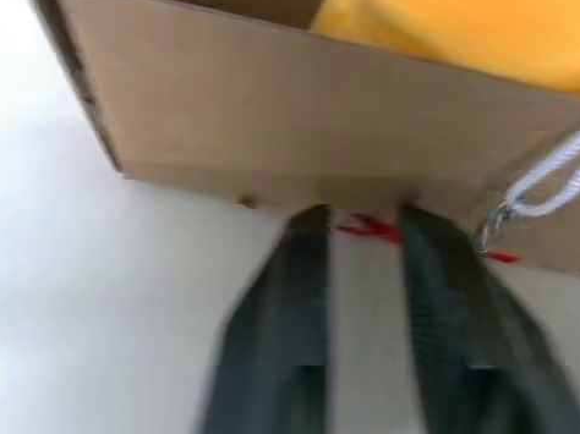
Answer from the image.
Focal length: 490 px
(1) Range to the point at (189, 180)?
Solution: Around 10.7 cm
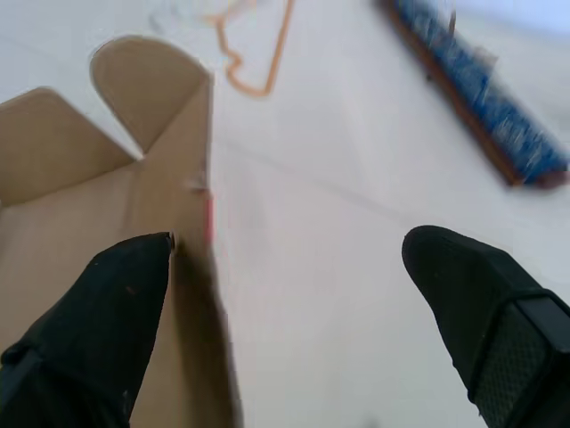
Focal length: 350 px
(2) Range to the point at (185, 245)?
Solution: Around 9.4 cm
